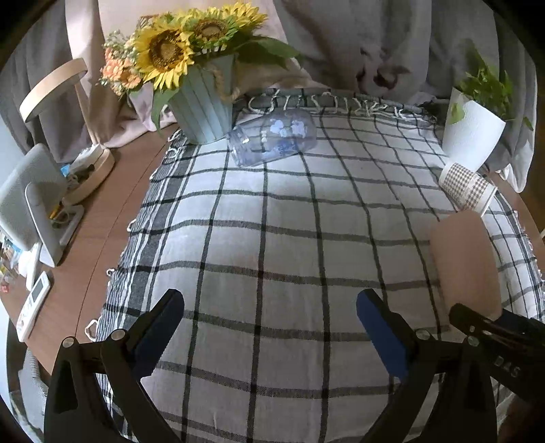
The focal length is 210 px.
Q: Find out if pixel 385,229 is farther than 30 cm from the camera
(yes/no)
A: no
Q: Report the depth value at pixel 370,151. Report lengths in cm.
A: The depth is 31 cm.
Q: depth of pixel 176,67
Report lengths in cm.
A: 17 cm.
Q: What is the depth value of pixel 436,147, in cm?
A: It's roughly 33 cm from the lens.
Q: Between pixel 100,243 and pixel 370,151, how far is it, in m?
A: Just about 0.46 m.
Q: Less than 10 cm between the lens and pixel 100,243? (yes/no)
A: no
